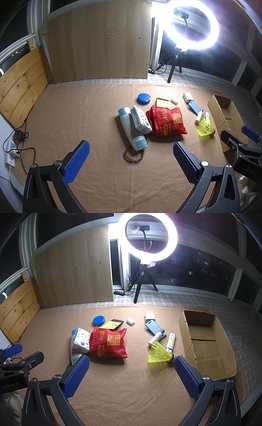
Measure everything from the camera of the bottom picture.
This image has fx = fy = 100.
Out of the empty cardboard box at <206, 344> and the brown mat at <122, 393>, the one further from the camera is the empty cardboard box.
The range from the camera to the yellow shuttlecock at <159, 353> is 0.261 meters.
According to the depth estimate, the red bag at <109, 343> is 0.274 meters from the camera.
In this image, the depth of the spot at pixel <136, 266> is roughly 0.487 meters.
